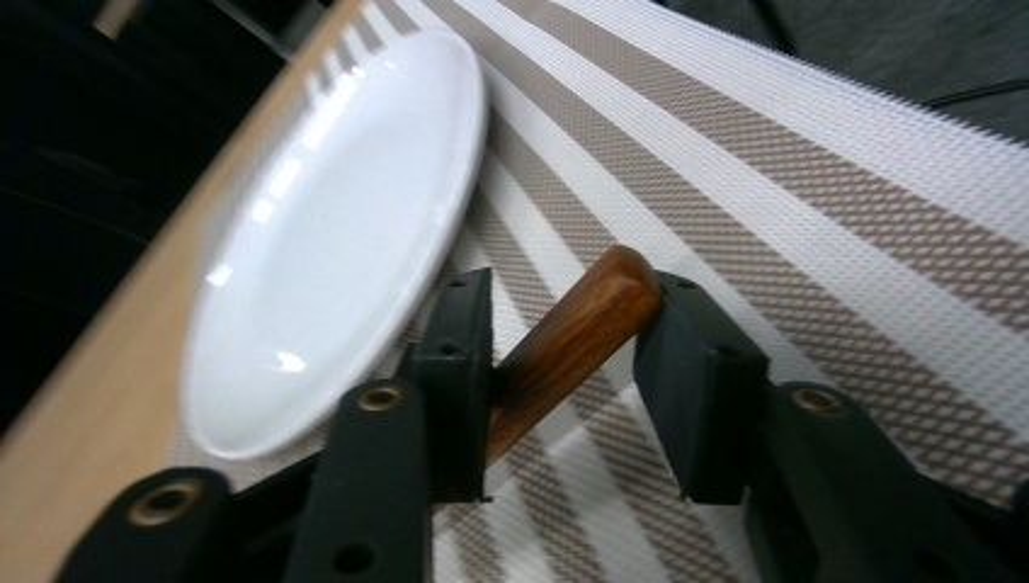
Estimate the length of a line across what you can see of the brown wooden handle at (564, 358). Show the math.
Actual span ≈ 1.2 cm
Opposite edges: (534, 328), (584, 378)
Apparent span = √((584 − 534)² + (378 − 328)²) = 71 px
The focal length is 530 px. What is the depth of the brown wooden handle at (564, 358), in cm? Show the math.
Depth = focal length × actual span / apparent span = 530 × 1.2 / 71 = 9.0 cm
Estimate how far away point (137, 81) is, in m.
1.800
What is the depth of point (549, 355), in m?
0.089
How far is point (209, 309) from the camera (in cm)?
27.5
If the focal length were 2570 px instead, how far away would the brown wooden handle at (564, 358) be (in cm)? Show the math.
Depth = focal length × actual span / apparent span = 2570 × 1.2 / 71 = 43.4 cm
